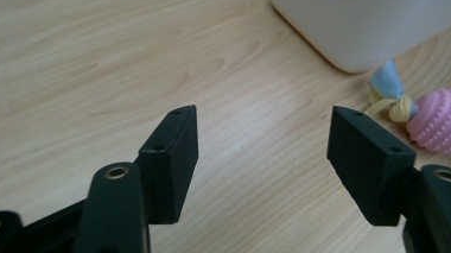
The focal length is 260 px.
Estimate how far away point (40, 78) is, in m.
0.250
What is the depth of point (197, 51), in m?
0.287
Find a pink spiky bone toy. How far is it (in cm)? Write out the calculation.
Pixel: (446, 118)
Endpoints: (419, 144), (442, 89)
Apparent size = √((442 - 419)² + (144 - 89)²) = 60 px
Actual size ≈ 5.1 cm
Distance from the camera = focal length · actual size / apparent size = 260 · 5.1 / 60 = 22.1 cm
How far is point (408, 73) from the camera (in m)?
0.296
